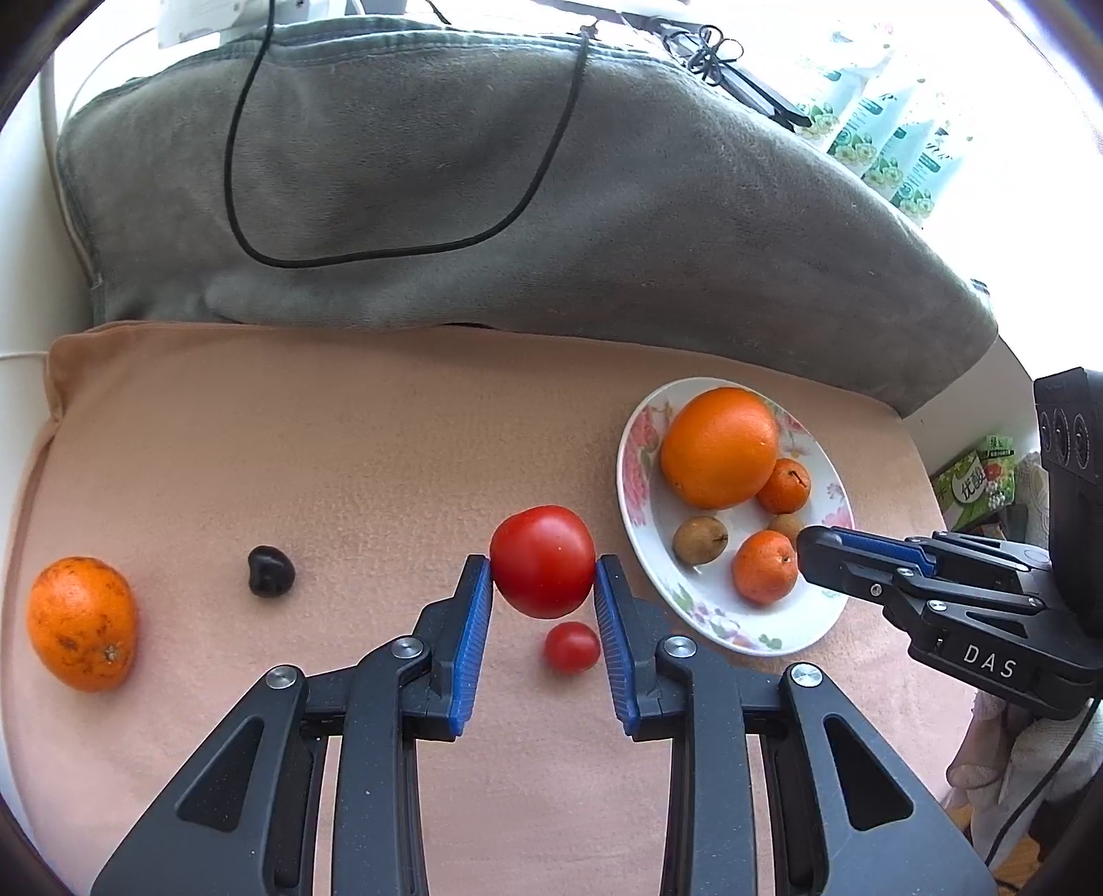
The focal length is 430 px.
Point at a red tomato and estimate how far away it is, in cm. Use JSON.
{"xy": [542, 552], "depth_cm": 11.1}
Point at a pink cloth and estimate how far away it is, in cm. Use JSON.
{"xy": [373, 455], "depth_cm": 21.6}
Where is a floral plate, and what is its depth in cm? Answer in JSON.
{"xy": [702, 595], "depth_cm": 20.1}
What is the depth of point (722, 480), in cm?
20.4
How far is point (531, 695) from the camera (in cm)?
17.5
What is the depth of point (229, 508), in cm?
18.0
